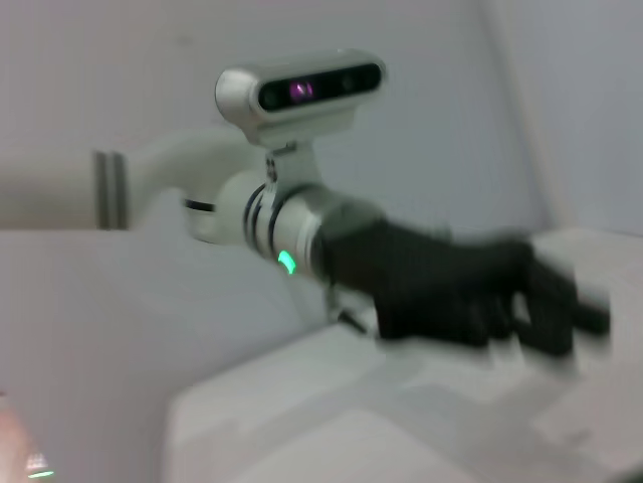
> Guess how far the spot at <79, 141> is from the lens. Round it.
73 centimeters
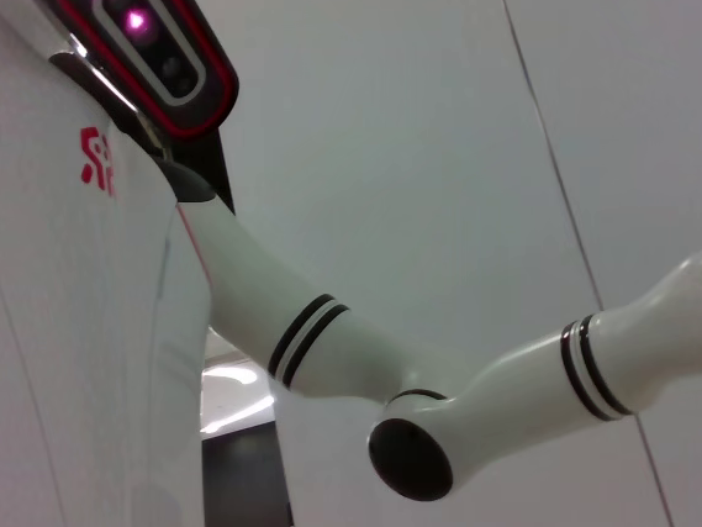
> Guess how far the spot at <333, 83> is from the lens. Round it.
98 centimeters
